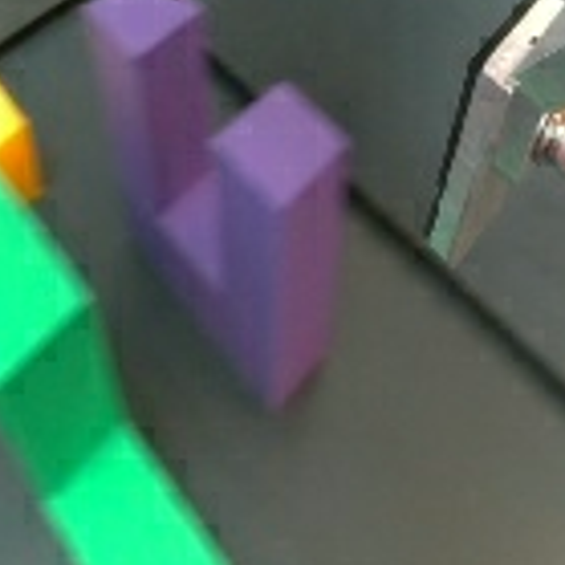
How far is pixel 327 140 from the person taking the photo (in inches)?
7.75

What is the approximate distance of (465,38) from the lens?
0.924 feet

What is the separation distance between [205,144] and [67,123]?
11.0 cm

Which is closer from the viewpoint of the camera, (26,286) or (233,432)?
(26,286)

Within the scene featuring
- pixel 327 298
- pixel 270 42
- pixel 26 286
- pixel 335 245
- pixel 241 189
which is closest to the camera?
pixel 26 286

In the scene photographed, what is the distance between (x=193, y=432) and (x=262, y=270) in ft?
0.250

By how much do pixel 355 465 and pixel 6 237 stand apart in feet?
0.489

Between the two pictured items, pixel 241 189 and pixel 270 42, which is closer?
pixel 241 189

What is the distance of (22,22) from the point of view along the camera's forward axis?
0.357 meters

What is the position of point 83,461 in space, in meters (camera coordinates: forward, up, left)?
(0.207, -0.043, 0.064)

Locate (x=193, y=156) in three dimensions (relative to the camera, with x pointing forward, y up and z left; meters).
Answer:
(0.262, 0.040, 0.037)

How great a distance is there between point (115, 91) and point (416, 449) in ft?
0.521

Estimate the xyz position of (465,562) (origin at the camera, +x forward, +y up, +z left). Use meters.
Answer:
(0.244, -0.078, -0.068)

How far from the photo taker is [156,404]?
0.267 m

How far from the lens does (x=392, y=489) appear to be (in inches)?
10.05

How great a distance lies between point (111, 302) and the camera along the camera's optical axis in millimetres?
288

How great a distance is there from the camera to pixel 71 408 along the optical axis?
0.615 ft

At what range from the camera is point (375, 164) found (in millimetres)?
303

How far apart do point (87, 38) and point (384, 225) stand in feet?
0.633

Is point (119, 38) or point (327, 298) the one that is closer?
point (119, 38)

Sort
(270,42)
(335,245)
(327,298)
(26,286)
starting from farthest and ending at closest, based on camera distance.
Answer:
(270,42), (327,298), (335,245), (26,286)

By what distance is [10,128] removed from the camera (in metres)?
0.281

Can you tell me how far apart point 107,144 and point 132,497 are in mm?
169
